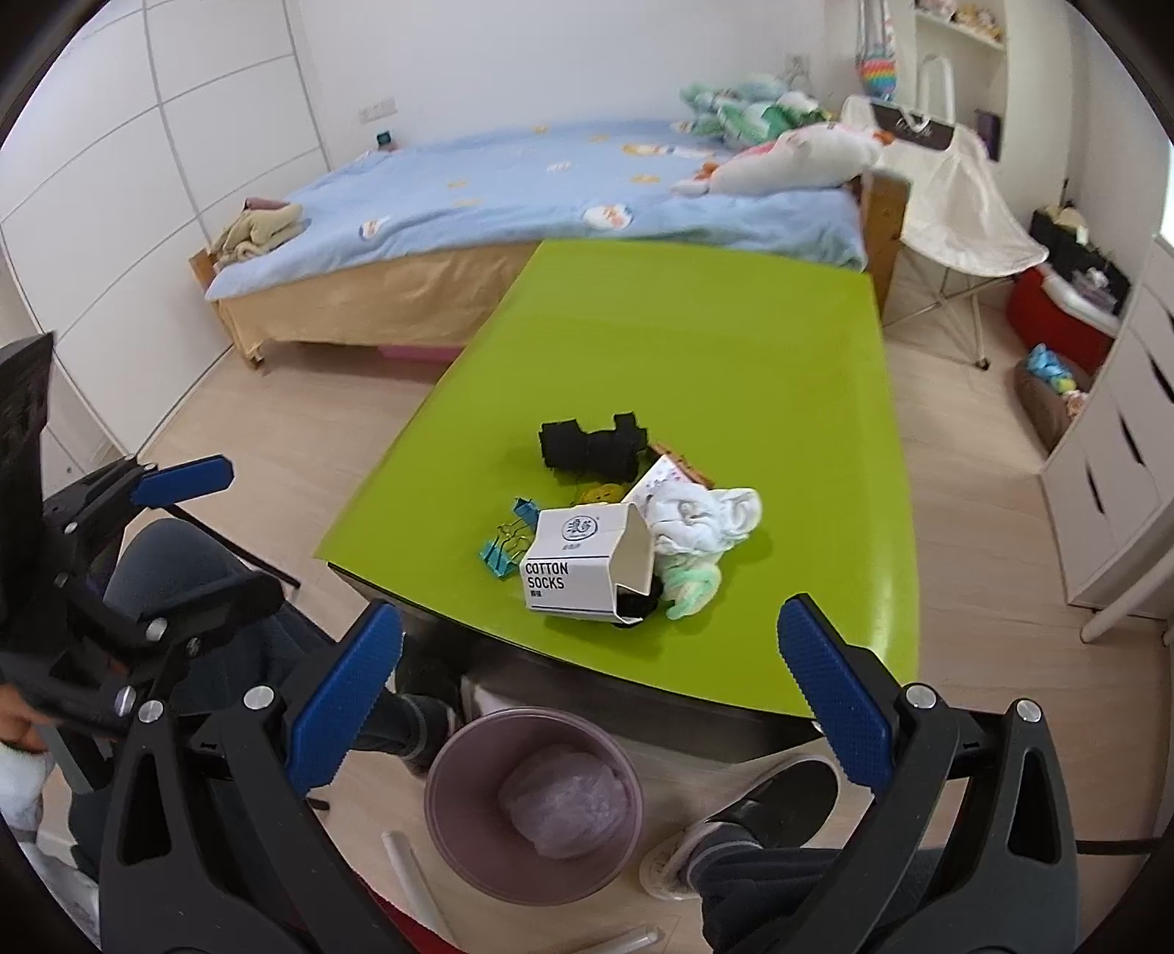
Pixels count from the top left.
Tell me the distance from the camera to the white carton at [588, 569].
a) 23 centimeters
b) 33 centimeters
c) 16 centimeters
a)
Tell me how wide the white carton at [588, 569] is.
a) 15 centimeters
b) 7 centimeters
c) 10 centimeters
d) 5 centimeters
b)
